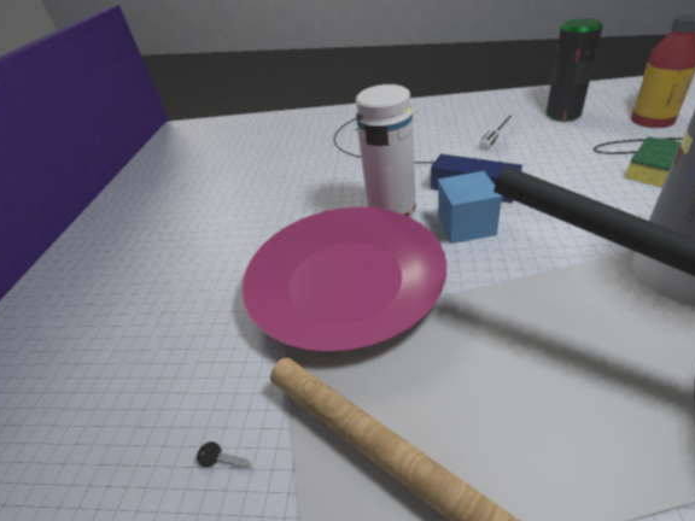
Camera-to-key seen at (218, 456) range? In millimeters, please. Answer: 330
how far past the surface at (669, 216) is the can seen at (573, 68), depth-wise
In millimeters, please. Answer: 246
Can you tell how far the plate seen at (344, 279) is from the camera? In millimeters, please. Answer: 454
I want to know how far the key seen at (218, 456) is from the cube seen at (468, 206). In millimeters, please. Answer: 331
